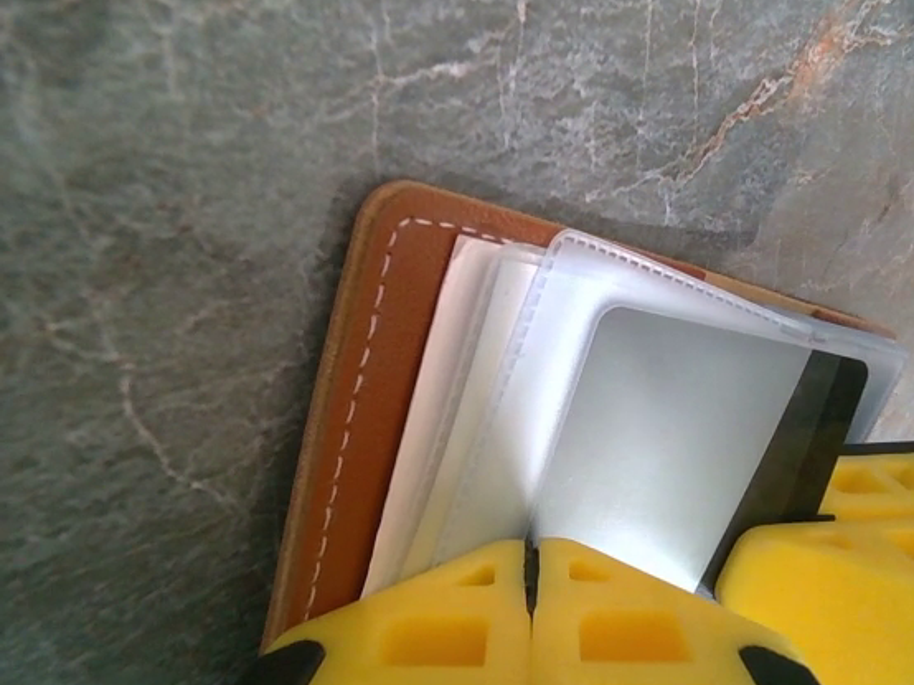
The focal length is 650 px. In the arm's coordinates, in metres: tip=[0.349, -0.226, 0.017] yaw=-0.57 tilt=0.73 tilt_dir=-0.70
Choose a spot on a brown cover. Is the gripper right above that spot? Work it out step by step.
Brown cover: at (408, 223)
Where the gripper would land: (495, 541)
Offset right in the picture ≈ -0.010 m
Offset up in the picture ≈ 0.055 m
Picture right, in the arm's axes = (cos(yaw), sin(yaw)) = (cos(-0.57), sin(-0.57)) = (0.842, -0.540)
Picture up, in the arm's axes = (-sin(yaw), cos(yaw)) = (0.540, 0.842)
Move = offset right × picture right + offset up × picture up = -0.010 × (0.842, -0.540) + 0.055 × (0.540, 0.842) = (0.021, 0.052) m
Goal = tip + move = (0.349, -0.226) + (0.021, 0.052) = (0.370, -0.174) m
Length of the move = √(0.021² + 0.052²) = 0.056 m
Lined up (within 0.02 m)? 0.056 ≥ 0.02, so no
